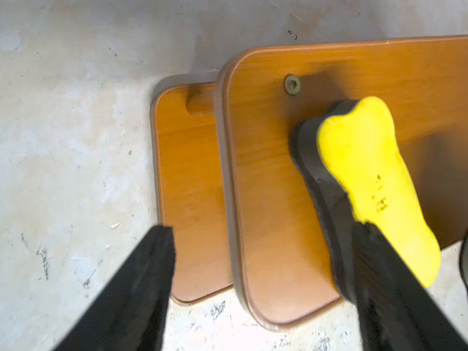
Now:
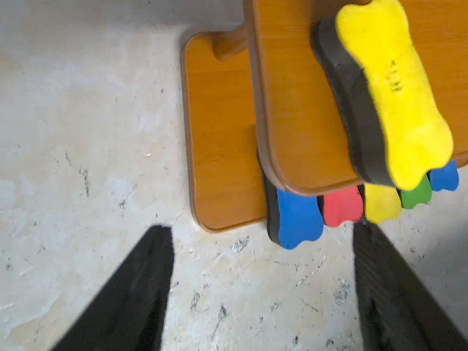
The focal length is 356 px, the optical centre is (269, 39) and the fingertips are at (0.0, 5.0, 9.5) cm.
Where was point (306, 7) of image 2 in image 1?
[284, 108]
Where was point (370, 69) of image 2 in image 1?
[354, 192]
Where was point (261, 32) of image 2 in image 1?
[234, 147]
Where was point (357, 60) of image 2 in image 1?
[340, 182]
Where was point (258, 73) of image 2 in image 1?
[232, 195]
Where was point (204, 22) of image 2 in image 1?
[176, 72]
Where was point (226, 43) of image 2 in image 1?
[200, 97]
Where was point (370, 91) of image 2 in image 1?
[354, 218]
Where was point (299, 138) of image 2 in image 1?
[277, 264]
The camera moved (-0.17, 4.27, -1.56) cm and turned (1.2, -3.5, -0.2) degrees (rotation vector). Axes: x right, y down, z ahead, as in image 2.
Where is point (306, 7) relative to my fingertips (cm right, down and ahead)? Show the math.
Match in image 1: (284, 108)
Lens distortion: small
Without the rotation = (284, 108) rotated by (-1.2, 3.5, 0.2) degrees = (306, 116)
Disparity in y = 116 − 7 = 109 px
Pixels from centre = 116 − 39 = 77 px
Depth = (focal length × move down − pixels from centre × move ahead) / disparity = (356 × 4.27 − 77 × (-1.56)) / 109 = (1520.12 − (-120.12)) / 109 = 1640.24 / 109 = 15.0 cm
Right of the camera ≈ 1.5 cm
Down from the camera ≈ -1.2 cm
Offset = (right, down, depth) − fingertips = (1.5, -1.2, 15.0) − (0.0, 5.0, 9.5) = (1.5, -6.2, 5.5) cm
Between the fingers? no
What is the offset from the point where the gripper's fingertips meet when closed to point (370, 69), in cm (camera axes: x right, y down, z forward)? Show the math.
Match in image 1: (354, 192)
Lens distortion: small
Without the rotation = (354, 192) rotated by (-1.2, 3.5, 0.2) degrees = (378, 204)
Disparity in y = 204 − 69 = 135 px
Pixels from centre = 204 − 39 = 165 px
Depth = (focal length × move down − pixels from centre × move ahead) / disparity = (356 × 4.27 − 165 × (-1.56)) / 135 = (1520.12 − (-257.4)) / 135 = 1777.52 / 135 = 13.2 cm
Right of the camera = (x − centre x) × depth / focal length = (370 − 269) × 13.2 / 356 = 3.7 cm
Down from the camera = (y − centre y) × depth / focal length = (69 − 39) × 13.2 / 356 = 1.1 cm
Offset = (right, down, depth) − fingertips = (3.7, 1.1, 13.2) − (0.0, 5.0, 9.5) = (3.7, -3.9, 3.7) cm
Between the fingers? no
